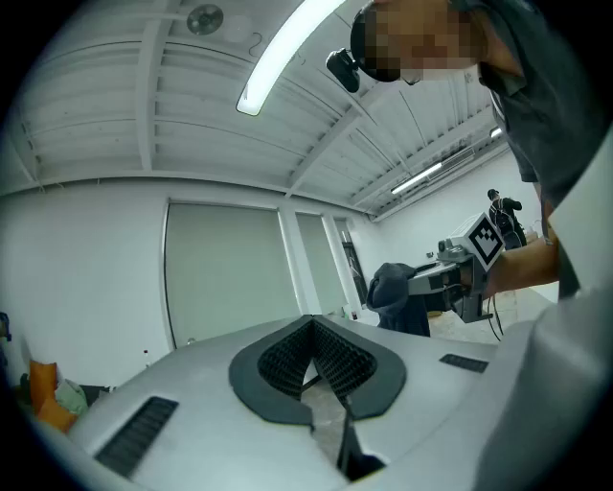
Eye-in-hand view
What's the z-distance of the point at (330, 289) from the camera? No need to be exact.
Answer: About 245 centimeters.
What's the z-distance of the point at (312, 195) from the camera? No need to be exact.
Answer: About 258 centimeters.
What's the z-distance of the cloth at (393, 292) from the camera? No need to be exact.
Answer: About 19 centimeters.
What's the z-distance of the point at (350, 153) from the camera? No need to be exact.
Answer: About 204 centimeters.
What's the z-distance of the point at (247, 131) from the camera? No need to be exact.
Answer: About 133 centimeters.
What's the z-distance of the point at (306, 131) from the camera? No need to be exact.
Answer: About 156 centimeters.
